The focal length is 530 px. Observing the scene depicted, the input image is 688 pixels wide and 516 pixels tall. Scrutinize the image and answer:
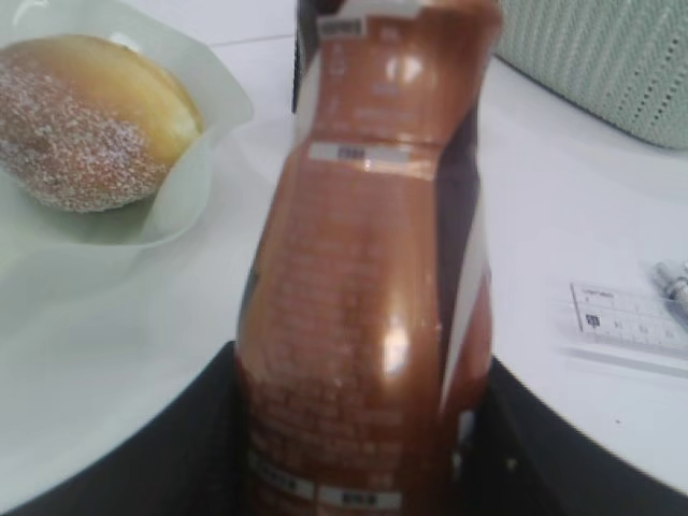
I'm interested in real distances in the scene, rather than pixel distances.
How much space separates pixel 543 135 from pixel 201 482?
30.7 centimetres

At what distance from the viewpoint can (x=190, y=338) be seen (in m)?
0.191

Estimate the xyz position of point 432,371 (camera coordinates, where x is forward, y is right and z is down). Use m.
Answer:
(0.084, 0.014, 0.021)

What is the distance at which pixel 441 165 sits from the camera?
86 mm

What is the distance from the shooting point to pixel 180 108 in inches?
7.56

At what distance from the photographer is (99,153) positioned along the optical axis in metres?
0.188

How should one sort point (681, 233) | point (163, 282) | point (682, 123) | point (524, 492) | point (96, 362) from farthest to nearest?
point (682, 123) → point (681, 233) → point (163, 282) → point (96, 362) → point (524, 492)

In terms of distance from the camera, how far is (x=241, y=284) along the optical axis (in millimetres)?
213

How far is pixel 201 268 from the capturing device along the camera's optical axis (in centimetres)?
21.6

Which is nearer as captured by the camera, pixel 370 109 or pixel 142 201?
pixel 370 109

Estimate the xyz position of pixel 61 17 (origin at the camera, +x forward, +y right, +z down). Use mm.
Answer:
(268, -142, -112)

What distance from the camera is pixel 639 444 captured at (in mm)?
182

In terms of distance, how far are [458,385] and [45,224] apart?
0.198 meters

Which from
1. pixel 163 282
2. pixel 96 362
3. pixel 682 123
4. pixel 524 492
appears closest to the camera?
pixel 524 492

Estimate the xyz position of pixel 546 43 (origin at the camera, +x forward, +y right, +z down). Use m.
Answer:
(0.360, 0.136, -0.133)

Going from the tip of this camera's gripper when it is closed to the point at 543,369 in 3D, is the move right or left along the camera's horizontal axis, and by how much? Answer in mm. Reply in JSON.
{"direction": "right", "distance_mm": 73}

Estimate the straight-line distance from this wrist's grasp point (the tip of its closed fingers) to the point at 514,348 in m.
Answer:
0.107

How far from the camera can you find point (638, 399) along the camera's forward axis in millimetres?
196

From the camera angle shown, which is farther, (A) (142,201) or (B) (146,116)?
(A) (142,201)

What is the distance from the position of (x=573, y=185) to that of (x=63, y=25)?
279 mm

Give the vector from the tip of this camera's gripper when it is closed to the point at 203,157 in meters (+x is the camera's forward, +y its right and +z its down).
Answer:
(0.060, -0.050, -0.060)

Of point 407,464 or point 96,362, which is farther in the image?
point 96,362

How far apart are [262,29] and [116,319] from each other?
0.895 ft

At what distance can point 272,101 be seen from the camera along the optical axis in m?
0.320

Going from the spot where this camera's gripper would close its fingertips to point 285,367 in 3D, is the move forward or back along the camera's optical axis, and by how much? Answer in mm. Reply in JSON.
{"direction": "back", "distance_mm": 35}

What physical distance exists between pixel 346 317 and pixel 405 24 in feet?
0.153
